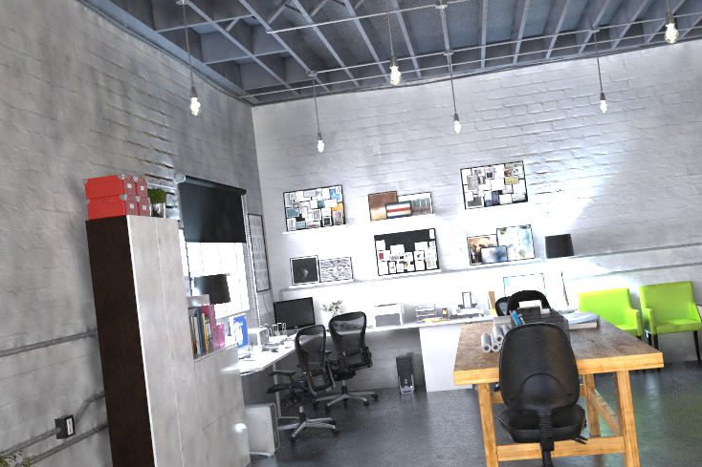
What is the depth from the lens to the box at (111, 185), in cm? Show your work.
Edge pixels: (84, 188), (137, 184)
Real span across the view: about 33.5 cm
Span in pixels = sqrt((137 - 84)^2 + (188 - 184)^2) = 53 px
Focal length: about 850 px
Depth = focal length * real span / span in pixels = 850 * 33.5 / 53 = 537.3 cm
